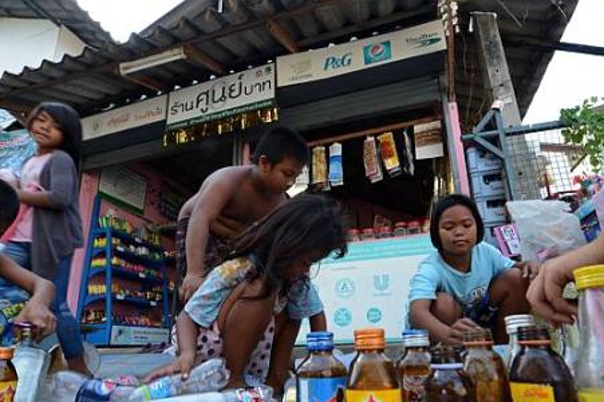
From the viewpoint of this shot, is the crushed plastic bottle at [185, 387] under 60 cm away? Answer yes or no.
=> no
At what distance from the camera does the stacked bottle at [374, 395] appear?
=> 44.5 cm
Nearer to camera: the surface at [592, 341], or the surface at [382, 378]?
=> the surface at [592, 341]
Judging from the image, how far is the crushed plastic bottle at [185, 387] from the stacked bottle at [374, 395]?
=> 44.7 cm
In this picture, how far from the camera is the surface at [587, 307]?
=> 40.3 cm
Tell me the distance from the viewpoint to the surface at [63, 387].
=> 93.5 cm
